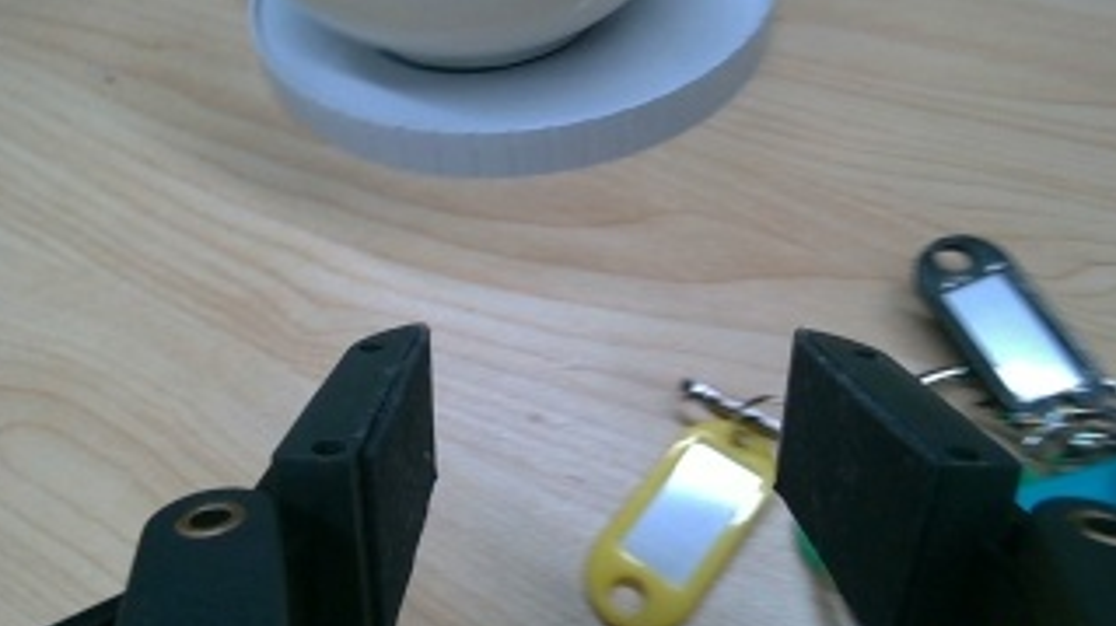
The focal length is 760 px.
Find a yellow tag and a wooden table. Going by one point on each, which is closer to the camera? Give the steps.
Yellow tag: pixel (673, 522), depth ≈ 14.8 cm
Wooden table: pixel (71, 292), depth ≈ 19.4 cm
Comparison: 14.8 < 19.4
Answer: yellow tag
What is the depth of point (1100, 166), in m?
0.198
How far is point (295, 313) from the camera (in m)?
0.185
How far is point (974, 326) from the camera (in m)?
0.158
